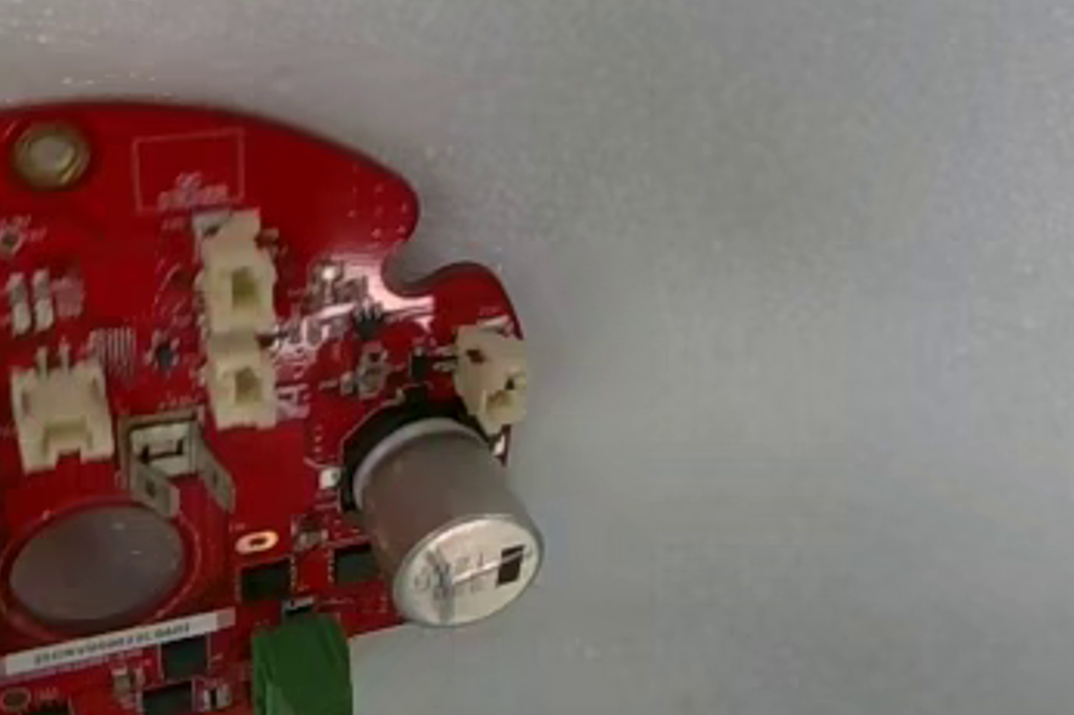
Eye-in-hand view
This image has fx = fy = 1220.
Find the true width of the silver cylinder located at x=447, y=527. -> 1.5 cm.
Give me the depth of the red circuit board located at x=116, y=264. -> 11.2 cm.
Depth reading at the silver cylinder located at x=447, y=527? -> 11.7 cm.
